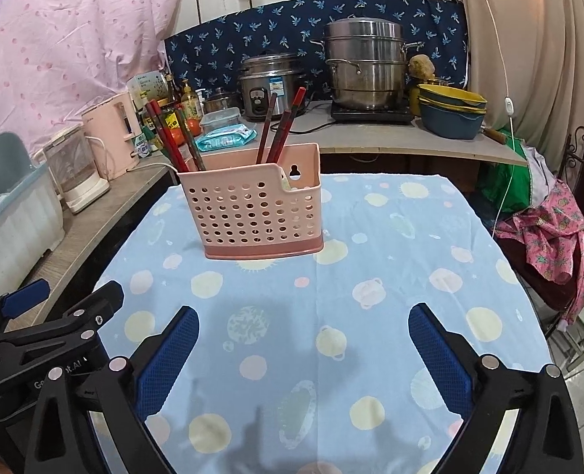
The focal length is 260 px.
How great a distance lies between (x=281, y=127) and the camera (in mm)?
264

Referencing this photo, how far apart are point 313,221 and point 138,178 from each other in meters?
0.531

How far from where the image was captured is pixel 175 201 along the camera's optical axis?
0.540m

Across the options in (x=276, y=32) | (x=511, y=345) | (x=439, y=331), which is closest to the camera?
(x=439, y=331)

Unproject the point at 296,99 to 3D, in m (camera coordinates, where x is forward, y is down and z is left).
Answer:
(0.247, -0.145, -0.003)

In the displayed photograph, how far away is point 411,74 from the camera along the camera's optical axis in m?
0.753

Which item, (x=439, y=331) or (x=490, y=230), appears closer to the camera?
(x=439, y=331)

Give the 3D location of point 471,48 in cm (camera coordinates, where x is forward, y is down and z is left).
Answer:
(65.8, -78.2, -72.4)

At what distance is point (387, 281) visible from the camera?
1.040 feet

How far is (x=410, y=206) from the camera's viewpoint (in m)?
0.440

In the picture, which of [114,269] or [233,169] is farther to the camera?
[114,269]

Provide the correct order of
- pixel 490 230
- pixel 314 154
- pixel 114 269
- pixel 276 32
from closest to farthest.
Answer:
pixel 314 154, pixel 114 269, pixel 490 230, pixel 276 32

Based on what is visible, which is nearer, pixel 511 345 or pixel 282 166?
pixel 511 345

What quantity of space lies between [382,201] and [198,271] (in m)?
0.341

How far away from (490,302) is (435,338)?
28.1 centimetres

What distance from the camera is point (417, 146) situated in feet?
1.992

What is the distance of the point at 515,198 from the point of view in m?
0.649

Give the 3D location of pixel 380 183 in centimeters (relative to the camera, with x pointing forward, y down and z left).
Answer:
(51.1, -11.1, -18.2)

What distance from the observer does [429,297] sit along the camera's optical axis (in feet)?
0.939

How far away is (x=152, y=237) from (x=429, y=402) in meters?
0.499

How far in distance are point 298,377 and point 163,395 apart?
0.648 feet

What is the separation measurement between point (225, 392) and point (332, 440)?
4.65 inches

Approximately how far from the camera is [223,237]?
0.365 meters
